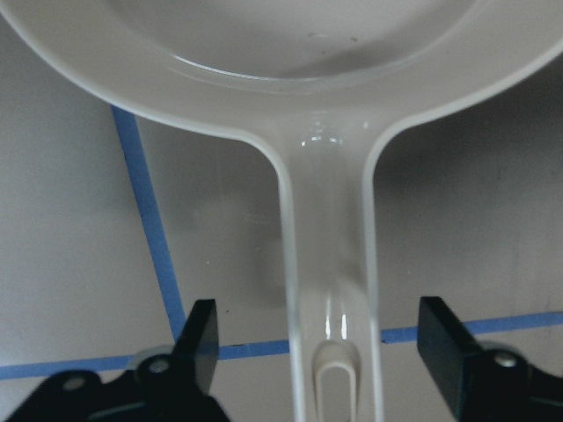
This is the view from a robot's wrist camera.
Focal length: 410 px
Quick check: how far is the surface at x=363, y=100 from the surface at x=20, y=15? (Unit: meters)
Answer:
0.119
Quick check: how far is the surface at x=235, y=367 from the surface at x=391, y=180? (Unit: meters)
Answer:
0.142
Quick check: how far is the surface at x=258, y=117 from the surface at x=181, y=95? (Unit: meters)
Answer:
0.032
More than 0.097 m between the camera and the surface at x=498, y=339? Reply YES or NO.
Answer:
YES
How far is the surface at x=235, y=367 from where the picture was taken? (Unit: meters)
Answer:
0.244
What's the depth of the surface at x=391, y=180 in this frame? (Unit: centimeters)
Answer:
20.2
